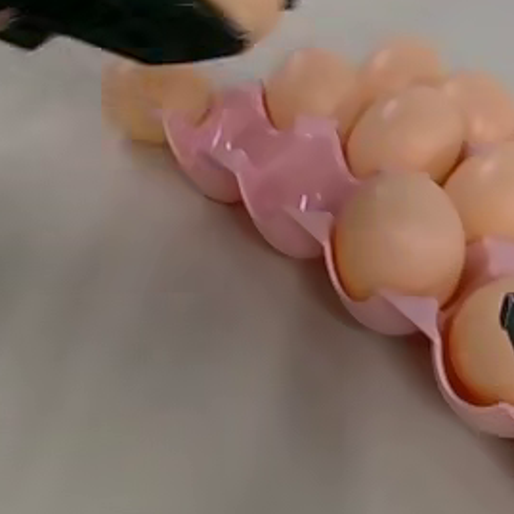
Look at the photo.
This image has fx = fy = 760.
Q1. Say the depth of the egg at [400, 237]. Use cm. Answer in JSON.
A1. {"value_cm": 23.0}

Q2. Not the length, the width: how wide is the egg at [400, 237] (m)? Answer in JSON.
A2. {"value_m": 0.040}

